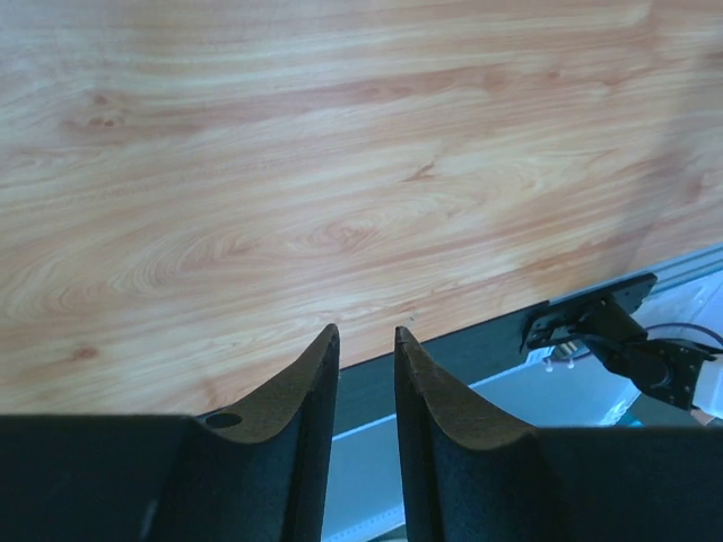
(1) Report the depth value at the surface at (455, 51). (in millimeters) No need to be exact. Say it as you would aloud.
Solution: two hundred sixty millimetres
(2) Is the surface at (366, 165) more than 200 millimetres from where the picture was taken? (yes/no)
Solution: yes
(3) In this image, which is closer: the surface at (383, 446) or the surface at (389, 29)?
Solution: the surface at (389, 29)
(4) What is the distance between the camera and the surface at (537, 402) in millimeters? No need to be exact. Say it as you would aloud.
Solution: seven hundred three millimetres
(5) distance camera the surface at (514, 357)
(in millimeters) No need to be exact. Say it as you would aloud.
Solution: five hundred sixty millimetres
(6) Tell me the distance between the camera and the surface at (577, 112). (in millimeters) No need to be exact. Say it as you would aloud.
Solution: three hundred thirty-one millimetres
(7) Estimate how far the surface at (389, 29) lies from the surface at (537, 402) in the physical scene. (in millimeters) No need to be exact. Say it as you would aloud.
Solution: six hundred thirty-one millimetres
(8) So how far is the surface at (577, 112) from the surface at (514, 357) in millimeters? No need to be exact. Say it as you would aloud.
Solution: three hundred twenty-four millimetres
